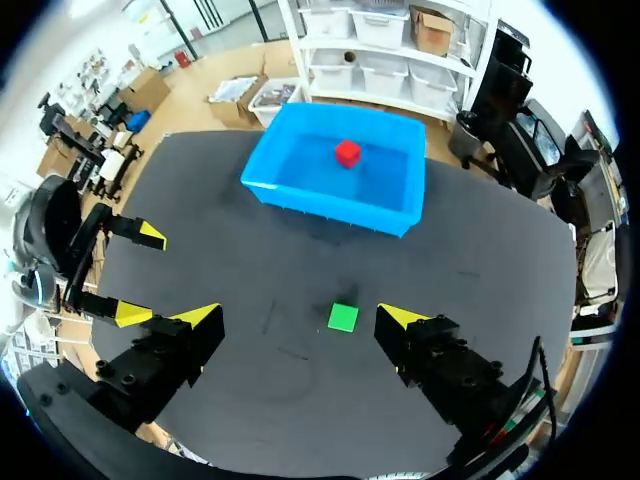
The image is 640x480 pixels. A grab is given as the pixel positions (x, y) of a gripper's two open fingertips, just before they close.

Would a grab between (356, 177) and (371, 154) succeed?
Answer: No

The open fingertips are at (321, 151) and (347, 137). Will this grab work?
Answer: No

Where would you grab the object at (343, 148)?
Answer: [[336, 168], [363, 152]]

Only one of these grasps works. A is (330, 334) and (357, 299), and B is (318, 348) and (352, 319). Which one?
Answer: A

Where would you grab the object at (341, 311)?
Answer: [[323, 311], [363, 320]]

